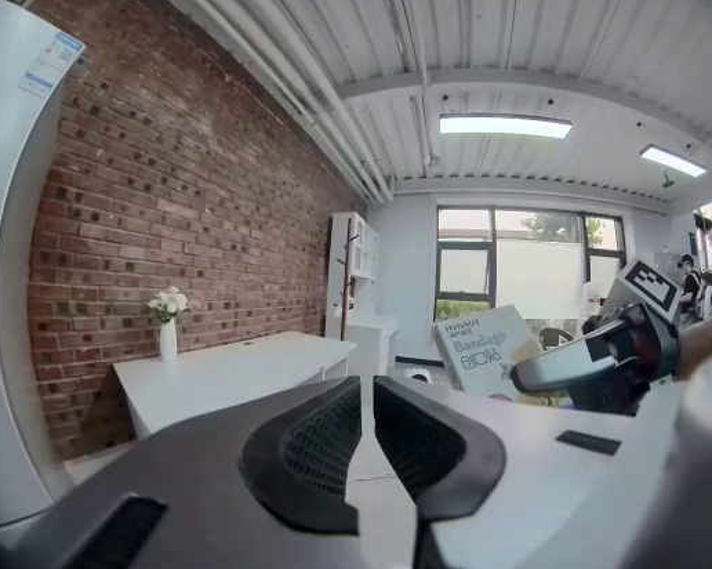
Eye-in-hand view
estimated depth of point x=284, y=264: 1603 millimeters
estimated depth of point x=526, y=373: 119 millimeters
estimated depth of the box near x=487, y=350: 147 millimeters
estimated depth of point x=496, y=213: 2987 millimeters
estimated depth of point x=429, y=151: 1996 millimeters
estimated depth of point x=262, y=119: 1182 millimeters
